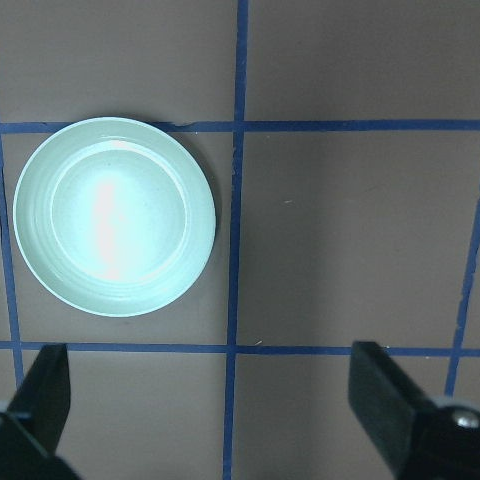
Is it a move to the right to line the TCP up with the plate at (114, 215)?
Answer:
no
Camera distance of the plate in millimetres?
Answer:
~470 millimetres
